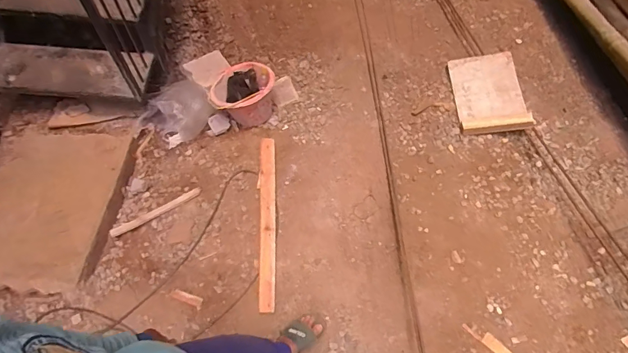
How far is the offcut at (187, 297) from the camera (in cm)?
140.9
